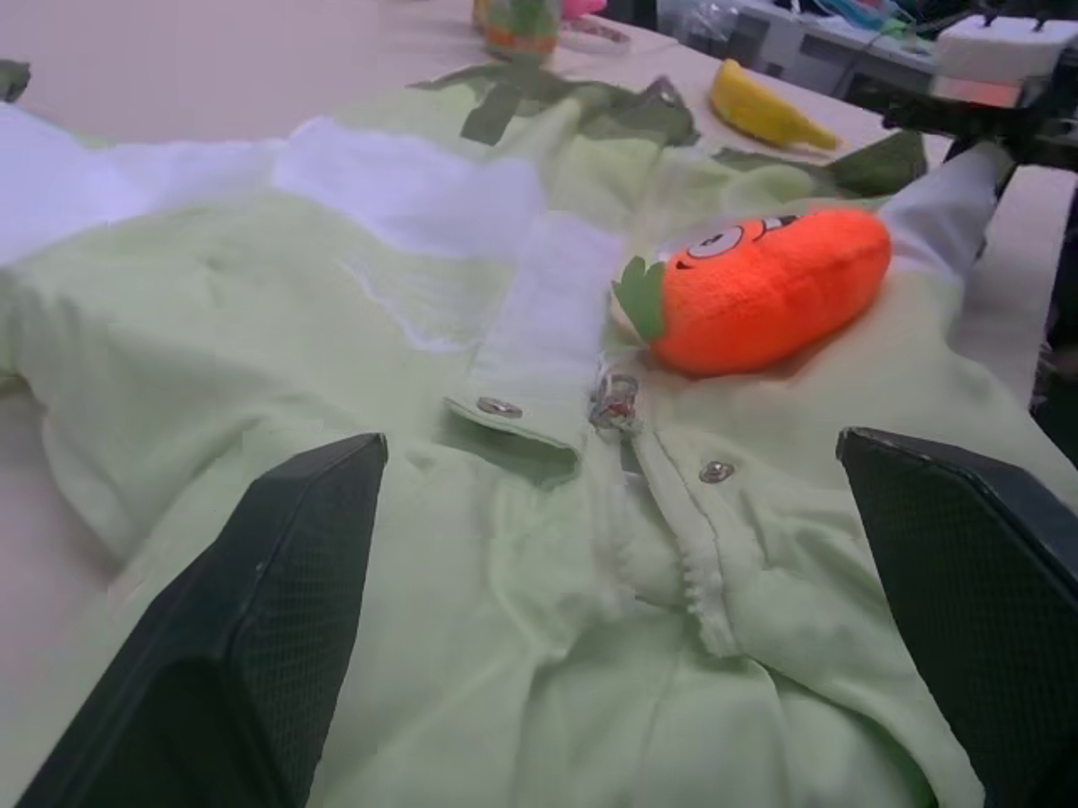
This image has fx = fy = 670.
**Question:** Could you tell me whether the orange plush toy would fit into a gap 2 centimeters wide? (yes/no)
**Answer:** no

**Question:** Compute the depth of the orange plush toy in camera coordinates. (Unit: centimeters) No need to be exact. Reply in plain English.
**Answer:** The orange plush toy sits about 21 centimeters away.

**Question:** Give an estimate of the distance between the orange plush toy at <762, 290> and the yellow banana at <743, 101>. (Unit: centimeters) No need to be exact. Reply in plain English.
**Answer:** They're about 37 centimeters apart.

